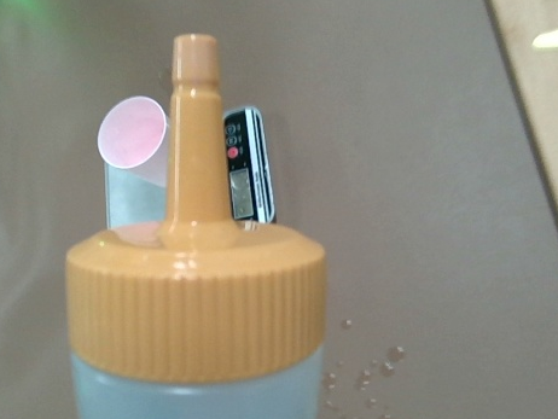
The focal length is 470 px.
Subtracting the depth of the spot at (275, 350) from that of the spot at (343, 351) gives 14.5 inches.
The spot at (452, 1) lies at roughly 20.8 inches from the camera.
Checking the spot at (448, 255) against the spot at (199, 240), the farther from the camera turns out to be the spot at (448, 255).
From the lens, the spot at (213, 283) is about 3.3 inches away.
